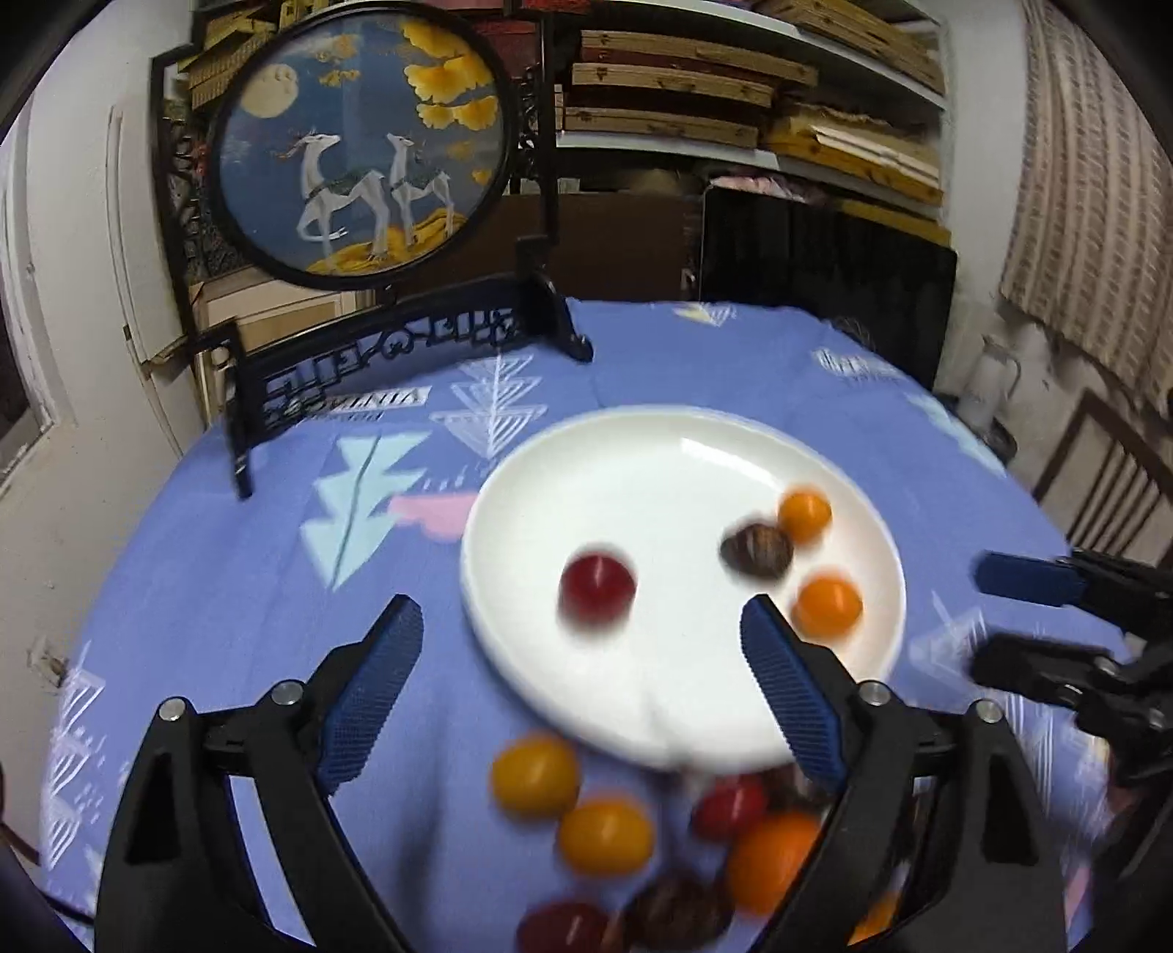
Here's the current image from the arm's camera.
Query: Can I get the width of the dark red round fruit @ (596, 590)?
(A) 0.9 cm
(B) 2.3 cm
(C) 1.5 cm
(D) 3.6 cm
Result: (D) 3.6 cm
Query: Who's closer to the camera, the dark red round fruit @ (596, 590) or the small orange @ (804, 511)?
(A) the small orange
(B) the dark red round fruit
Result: (B) the dark red round fruit
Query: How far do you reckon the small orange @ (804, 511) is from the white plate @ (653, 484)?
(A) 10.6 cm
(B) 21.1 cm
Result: (A) 10.6 cm
